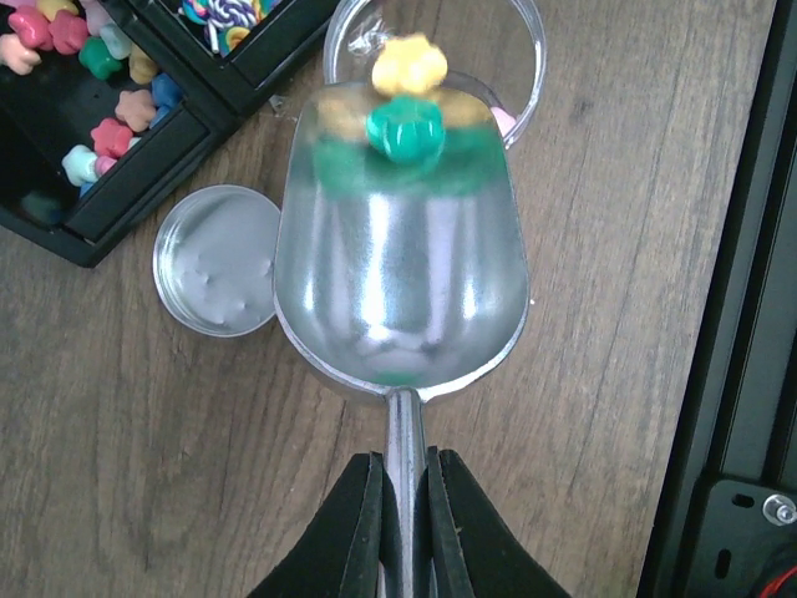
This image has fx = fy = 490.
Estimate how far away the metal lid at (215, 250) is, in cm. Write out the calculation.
True size ≈ 8.6 cm
Opposite edges: (210, 334), (220, 186)
Size in the image = √((220 − 210)² + (334 − 186)²) = 148 px
Depth = focal length × true size / size in the image = 490 × 8.6 / 148 = 28.5 cm
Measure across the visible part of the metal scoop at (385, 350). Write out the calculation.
True size ≈ 4.4 cm
Opposite edges: (287, 335), (495, 367)
Size in the image = √((495 − 287)² + (367 − 335)²) = 210 px
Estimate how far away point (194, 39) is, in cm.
22.9
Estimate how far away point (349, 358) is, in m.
0.101
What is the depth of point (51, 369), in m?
0.303
